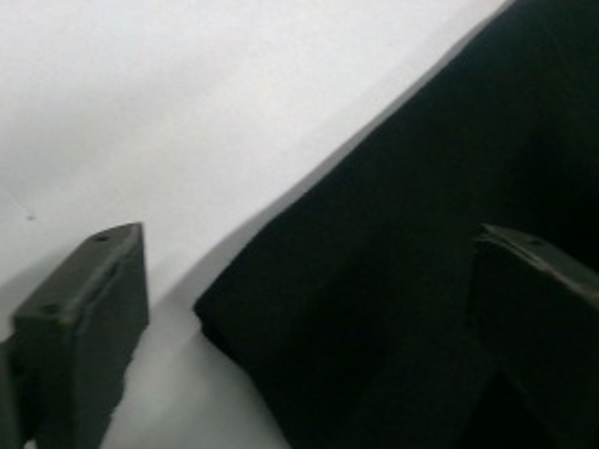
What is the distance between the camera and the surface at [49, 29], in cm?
12.9 centimetres
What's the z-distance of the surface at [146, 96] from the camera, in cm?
13.2 centimetres
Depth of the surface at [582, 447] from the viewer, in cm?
7.1 centimetres
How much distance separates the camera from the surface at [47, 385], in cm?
6.0 centimetres
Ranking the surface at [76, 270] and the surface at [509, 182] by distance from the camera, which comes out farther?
The surface at [509, 182]
